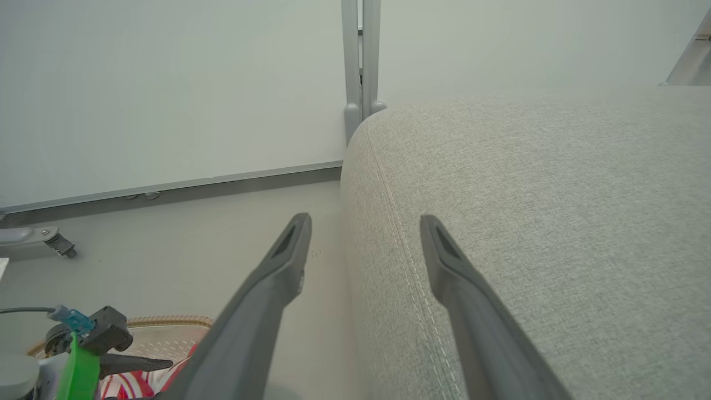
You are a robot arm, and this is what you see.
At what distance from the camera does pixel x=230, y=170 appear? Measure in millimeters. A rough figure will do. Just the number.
717
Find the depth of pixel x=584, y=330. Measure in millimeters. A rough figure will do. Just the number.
141
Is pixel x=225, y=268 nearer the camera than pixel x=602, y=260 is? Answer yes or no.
no
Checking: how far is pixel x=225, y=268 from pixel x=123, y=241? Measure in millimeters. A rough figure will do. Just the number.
307
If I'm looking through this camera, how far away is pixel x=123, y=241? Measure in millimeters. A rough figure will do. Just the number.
659
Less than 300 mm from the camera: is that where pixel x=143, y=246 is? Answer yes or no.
no
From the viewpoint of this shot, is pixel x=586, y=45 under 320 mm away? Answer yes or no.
no
